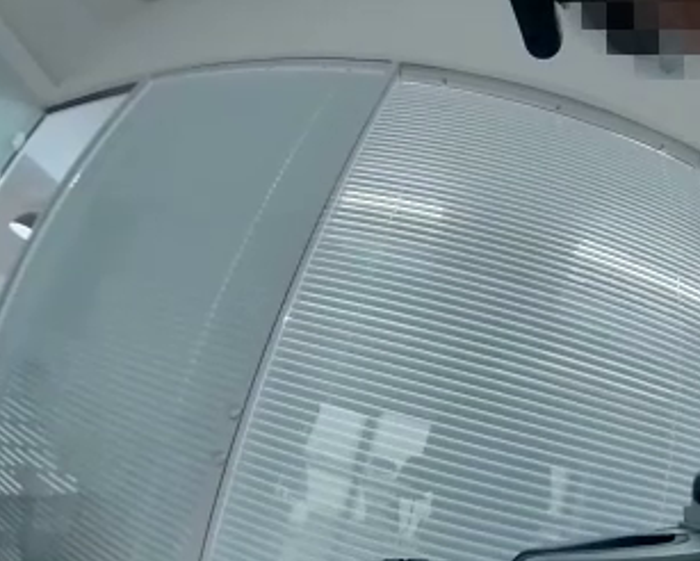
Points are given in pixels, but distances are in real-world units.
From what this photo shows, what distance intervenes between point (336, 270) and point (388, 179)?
0.308m

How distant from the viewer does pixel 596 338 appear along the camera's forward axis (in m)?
0.646

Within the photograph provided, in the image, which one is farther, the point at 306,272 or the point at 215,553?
the point at 306,272

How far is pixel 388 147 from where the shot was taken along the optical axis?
101.5 centimetres

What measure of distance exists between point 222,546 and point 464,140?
3.949ft

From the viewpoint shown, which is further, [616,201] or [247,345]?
[616,201]

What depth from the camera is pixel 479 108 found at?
107.4 centimetres

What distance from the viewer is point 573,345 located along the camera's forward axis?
2.121ft

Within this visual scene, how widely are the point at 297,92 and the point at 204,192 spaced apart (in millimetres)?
500

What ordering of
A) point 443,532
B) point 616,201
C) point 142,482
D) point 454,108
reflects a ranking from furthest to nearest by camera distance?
point 454,108 → point 616,201 → point 142,482 → point 443,532

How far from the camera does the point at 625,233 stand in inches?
30.57

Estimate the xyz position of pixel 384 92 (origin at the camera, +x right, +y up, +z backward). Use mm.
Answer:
(100, 637, -1164)

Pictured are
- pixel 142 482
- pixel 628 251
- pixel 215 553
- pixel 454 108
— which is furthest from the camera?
pixel 454 108

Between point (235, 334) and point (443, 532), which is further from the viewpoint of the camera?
point (235, 334)

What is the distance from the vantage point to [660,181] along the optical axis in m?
0.864

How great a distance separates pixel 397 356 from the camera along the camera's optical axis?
692 millimetres

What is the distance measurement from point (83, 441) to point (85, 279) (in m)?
0.498

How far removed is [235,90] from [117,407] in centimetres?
117.8

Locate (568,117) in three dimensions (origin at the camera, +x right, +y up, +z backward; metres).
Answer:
(0.688, 0.586, -1.031)

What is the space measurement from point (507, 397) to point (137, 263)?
1030 millimetres

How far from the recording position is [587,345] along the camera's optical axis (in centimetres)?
64.1

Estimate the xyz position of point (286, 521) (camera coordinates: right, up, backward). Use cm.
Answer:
(-14.0, -45.5, -55.5)

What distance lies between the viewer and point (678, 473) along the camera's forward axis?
459mm
